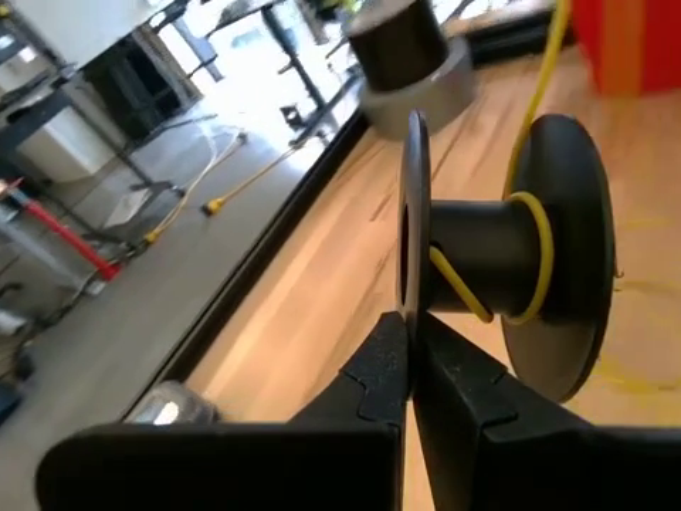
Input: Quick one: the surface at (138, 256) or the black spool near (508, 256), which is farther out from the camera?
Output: The surface at (138, 256).
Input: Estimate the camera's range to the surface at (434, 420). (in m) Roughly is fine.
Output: Approximately 0.08 m.
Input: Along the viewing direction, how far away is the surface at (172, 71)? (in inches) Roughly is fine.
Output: Approximately 150 in.
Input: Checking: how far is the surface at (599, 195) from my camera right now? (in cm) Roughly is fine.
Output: Approximately 10 cm.
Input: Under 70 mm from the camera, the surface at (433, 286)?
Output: Nope.
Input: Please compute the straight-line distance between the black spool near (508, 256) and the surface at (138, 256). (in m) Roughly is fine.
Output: Approximately 2.93 m.
